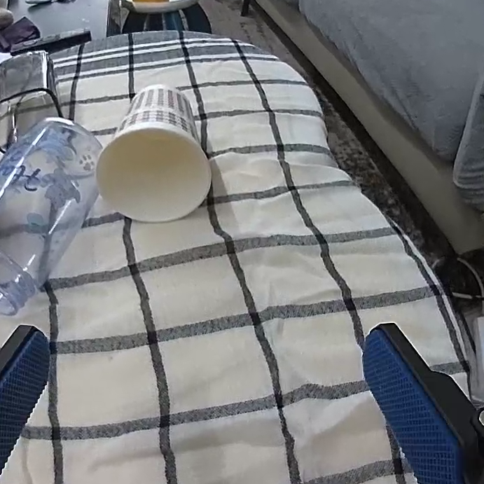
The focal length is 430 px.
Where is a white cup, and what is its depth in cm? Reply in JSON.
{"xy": [155, 168], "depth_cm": 26.7}
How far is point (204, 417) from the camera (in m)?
0.20
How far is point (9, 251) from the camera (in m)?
0.22
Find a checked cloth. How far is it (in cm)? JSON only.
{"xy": [205, 475], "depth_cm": 17.9}
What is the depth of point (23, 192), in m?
0.23
